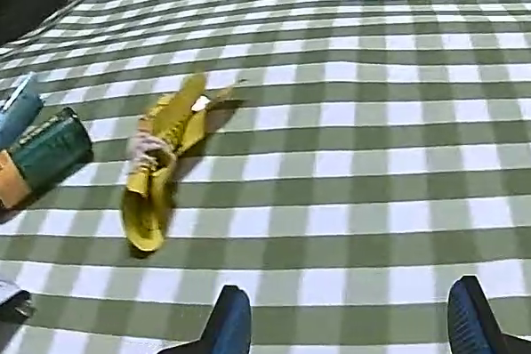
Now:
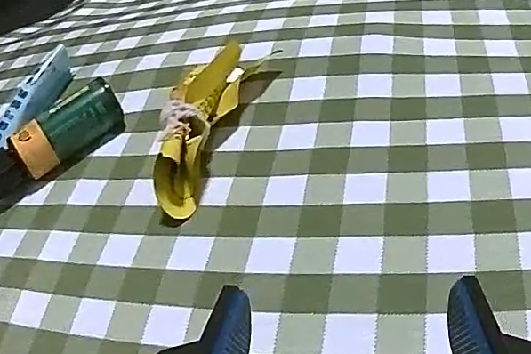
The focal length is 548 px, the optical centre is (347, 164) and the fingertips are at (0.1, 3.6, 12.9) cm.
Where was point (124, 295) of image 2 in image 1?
[97, 327]
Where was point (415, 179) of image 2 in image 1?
[377, 210]
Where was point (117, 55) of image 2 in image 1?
[86, 81]
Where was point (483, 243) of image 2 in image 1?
[443, 274]
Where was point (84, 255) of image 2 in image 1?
[58, 287]
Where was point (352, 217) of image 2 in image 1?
[316, 249]
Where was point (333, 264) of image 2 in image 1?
[298, 296]
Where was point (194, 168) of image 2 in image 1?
[161, 199]
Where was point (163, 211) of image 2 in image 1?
[131, 243]
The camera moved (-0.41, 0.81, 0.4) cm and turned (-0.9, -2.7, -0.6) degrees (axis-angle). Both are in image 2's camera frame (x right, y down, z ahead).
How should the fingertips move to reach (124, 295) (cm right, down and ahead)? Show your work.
Same point in image 1: (97, 327)
Lens distortion: too large to triangulate
Estimated depth ≈ 16.7 cm
Right of the camera ≈ -7.4 cm
Down from the camera ≈ 4.3 cm
Offset = (right, down, depth) − fingertips = (-7.4, 4.3, 16.7) − (0.1, 3.6, 12.9) = (-7.5, 0.7, 3.8) cm
Would closing now pinch that exact spot? no
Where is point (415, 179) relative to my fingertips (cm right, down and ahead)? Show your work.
Same point in image 1: (377, 210)
Lens distortion: small
Corrected for the turn = (377, 210) rotated by (0.9, 2.7, 0.6) degrees = (402, 202)
Parallax in y = 202 − 179 = 23 px
Pixels from centre = 202 − 164 = 38 px
Depth = (focal length × move down − pixels from centre × move ahead) ÷ parallax = (548 × 0.81 − 38 × 0.4) ÷ 23 = (443.88 − 15.2) ÷ 23 = 428.68 ÷ 23 = 18.6 cm
Right of the camera = (x − centre x) × depth ÷ focal length = (415 − 347) × 18.6 ÷ 548 = 2.3 cm
Down from the camera = (y − centre y) × depth ÷ focal length = (179 − 164) × 18.6 ÷ 548 = 0.5 cm
Offset = (right, down, depth) − fingertips = (2.3, 0.5, 18.6) − (0.1, 3.6, 12.9) = (2.2, -3.1, 5.7) cm
Would closing now pinch that exact spot? no
